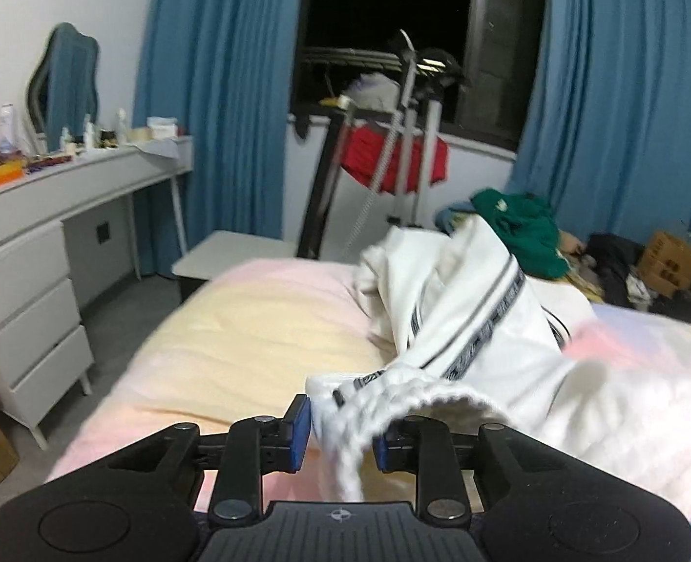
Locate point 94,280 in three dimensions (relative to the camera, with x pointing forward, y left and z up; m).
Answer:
(1.634, 1.348, 0.037)

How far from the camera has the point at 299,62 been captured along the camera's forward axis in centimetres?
175.8

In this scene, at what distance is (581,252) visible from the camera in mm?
1515

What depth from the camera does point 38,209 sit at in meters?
0.77

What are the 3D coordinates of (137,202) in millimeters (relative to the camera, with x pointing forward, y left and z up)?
(1832, 1187, 477)

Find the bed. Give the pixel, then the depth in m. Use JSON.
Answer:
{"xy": [250, 327], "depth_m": 0.429}

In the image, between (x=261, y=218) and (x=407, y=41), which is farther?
(x=261, y=218)

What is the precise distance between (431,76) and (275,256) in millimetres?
814

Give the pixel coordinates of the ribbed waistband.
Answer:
(387, 405)

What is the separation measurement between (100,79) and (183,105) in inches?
19.58

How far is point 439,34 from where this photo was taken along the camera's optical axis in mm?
1626

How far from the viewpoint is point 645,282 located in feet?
5.00

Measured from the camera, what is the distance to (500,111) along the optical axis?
1.70m

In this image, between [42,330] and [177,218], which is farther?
[177,218]

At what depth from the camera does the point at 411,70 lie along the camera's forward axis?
1039mm

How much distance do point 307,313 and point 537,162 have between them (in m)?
1.59

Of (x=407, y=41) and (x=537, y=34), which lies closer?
(x=407, y=41)

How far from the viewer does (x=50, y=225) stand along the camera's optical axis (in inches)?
32.85

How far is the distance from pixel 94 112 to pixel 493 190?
189.3cm
